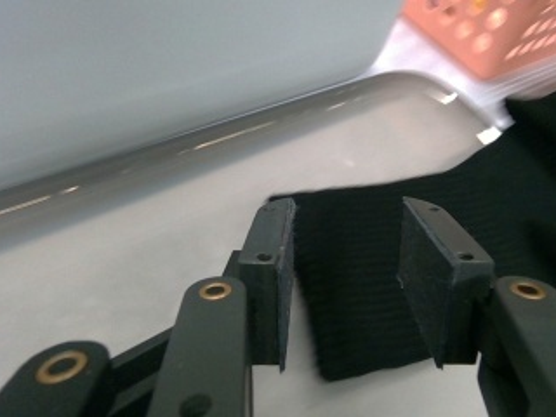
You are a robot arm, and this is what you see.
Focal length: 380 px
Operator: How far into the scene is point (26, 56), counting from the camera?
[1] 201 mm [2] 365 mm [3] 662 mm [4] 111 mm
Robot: 4
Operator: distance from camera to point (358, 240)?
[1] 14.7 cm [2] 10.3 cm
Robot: 1
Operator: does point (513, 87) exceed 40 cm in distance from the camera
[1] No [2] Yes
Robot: 1
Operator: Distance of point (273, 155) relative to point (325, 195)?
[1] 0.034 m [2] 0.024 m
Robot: 1
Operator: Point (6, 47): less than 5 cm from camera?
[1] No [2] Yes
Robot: 1
